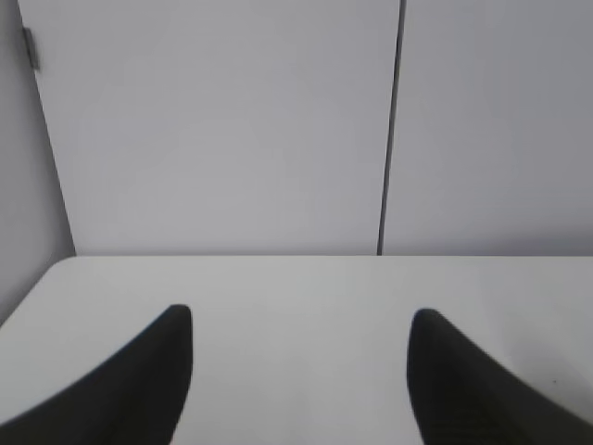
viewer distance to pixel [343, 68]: 51.1 centimetres.
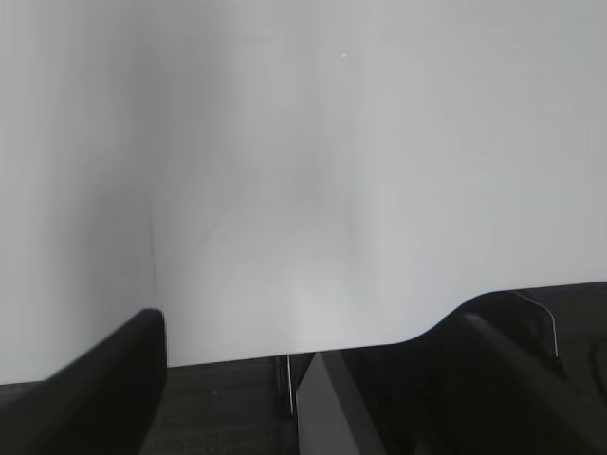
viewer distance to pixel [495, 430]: 9.6 centimetres.
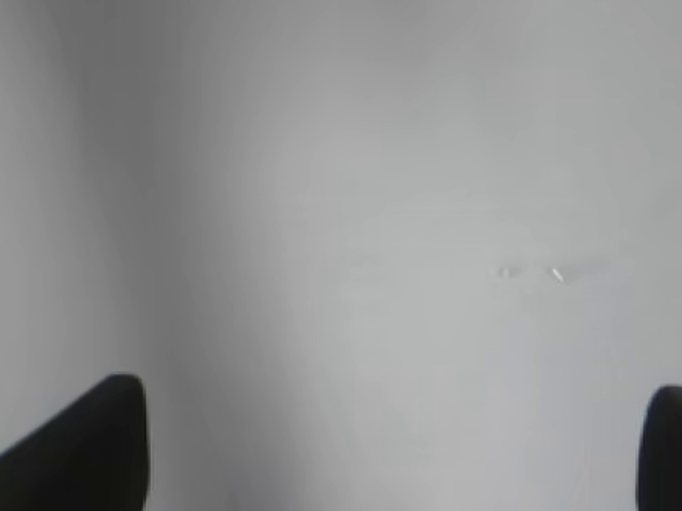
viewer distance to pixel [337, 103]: 26.5 centimetres.
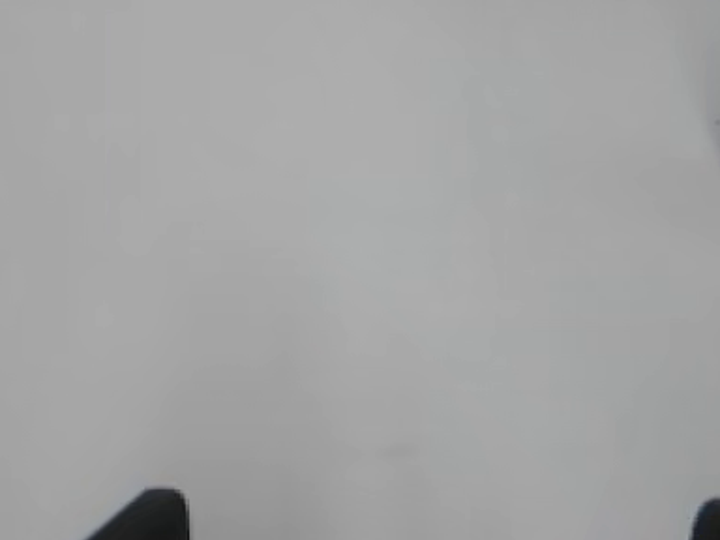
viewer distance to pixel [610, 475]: 38.6 centimetres.
